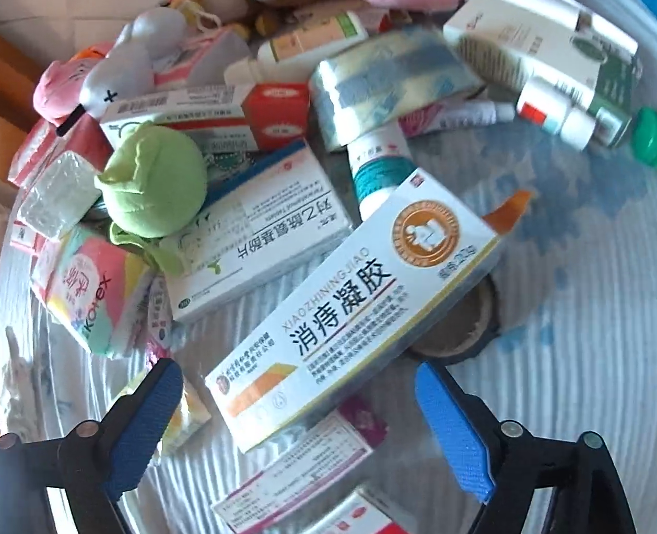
Input: quick q: pixel <218, 76> under 10 centimeters from the cam? Reply YES or NO.
Output: NO
Input: Estimate how far pixel <191, 521> lies from pixel <244, 152> in the physical scene.
Output: around 25.3 centimeters
Input: What depth would a depth sensor at the camera report for pixel <502, 376>?
Output: around 13.6 centimeters
Input: what depth is pixel <231, 363> at
Output: around 14.2 centimeters
Input: Quick check: how far is pixel <231, 363> from pixel <218, 76>?
Output: around 21.0 centimeters
Input: Would you say pixel <320, 512> lies more than 10 centimeters from where the camera is? Reply YES or NO.
Output: YES
Input: Depth to pixel <188, 363>, please.
Output: around 18.3 centimeters
